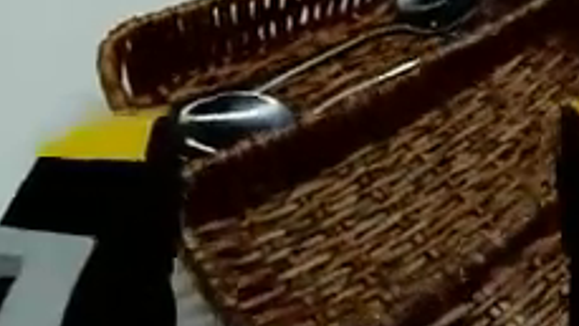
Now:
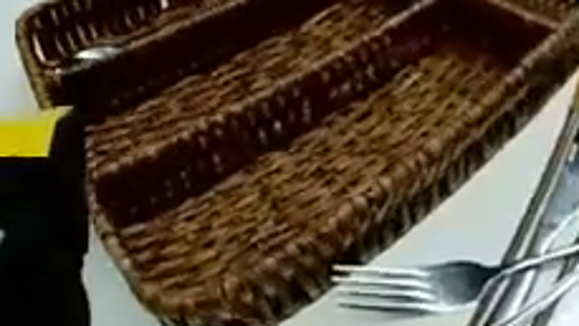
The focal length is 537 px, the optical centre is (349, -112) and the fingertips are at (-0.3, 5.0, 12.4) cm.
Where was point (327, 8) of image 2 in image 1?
[521, 52]
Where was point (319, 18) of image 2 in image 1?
[513, 66]
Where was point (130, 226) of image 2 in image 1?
out of view
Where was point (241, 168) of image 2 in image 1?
[463, 296]
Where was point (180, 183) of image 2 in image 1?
[379, 321]
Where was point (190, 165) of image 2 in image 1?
[391, 295]
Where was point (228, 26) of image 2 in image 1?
[424, 81]
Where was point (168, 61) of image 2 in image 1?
[341, 131]
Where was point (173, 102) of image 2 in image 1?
[342, 185]
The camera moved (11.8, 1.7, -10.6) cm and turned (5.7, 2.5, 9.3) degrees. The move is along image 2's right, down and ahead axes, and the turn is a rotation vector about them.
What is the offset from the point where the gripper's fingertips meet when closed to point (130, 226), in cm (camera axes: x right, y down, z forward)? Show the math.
Same point in image 1: out of view, so can't triangulate
Estimated depth ≈ 20.6 cm
Right of the camera ≈ -10.6 cm
Down from the camera ≈ 16.3 cm
Offset = (right, down, depth) − fingertips = (-10.6, 16.3, 20.6) − (-0.3, 5.0, 12.4) = (-10.3, 11.3, 8.2) cm
Between the fingers? no
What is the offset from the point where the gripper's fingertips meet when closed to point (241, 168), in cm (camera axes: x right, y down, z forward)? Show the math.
Same point in image 1: (463, 296)
Lens distortion: too large to triangulate
Estimated depth ≈ 24.9 cm
Right of the camera ≈ -5.6 cm
Down from the camera ≈ 14.6 cm
Offset = (right, down, depth) − fingertips = (-5.6, 14.6, 24.9) − (-0.3, 5.0, 12.4) = (-5.3, 9.6, 12.5) cm
Between the fingers? no
